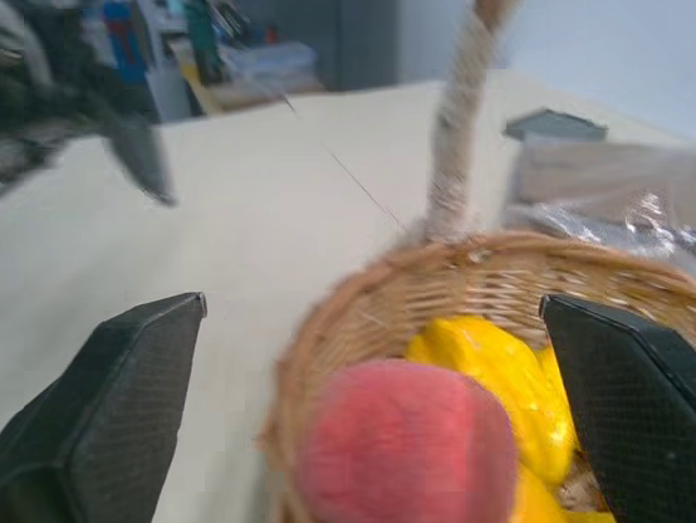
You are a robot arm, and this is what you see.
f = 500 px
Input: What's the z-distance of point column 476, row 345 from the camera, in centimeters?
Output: 23.6 cm.
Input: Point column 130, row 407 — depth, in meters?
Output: 0.067 m.
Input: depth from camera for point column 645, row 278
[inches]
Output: 9.3 in.
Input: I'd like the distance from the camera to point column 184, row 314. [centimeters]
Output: 9.2 cm.
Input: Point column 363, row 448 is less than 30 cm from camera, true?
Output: Yes.
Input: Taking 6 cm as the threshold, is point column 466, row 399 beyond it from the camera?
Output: Yes.
